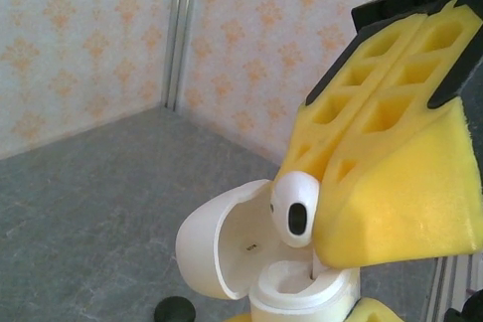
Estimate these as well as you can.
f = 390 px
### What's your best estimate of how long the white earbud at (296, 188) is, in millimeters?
15 mm

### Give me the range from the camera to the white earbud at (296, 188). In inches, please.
3.0 in

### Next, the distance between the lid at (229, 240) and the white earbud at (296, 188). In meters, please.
0.021 m

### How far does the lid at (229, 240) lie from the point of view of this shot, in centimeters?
8.6 cm

